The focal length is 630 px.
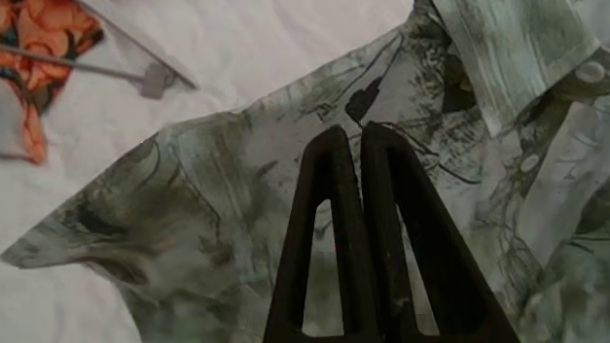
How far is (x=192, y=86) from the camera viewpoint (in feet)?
2.926

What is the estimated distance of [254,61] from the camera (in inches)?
36.91

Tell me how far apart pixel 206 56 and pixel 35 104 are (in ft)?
0.825

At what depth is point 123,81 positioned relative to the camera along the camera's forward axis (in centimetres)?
87.7

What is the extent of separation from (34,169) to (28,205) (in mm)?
55

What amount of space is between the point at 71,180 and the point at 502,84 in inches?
25.56

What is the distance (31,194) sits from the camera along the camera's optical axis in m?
0.731

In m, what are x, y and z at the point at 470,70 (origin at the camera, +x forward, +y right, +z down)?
(0.208, 0.054, -0.033)

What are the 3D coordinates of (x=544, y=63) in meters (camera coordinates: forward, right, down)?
(0.211, 0.080, -0.036)

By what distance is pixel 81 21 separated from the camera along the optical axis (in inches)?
35.43

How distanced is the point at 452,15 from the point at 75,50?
2.593 feet

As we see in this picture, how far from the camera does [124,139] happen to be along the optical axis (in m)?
0.809

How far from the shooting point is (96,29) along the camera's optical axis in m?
0.912

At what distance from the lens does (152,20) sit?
3.131 ft

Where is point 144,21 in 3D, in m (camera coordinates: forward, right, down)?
(0.947, -0.245, -0.227)

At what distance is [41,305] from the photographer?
0.645 meters
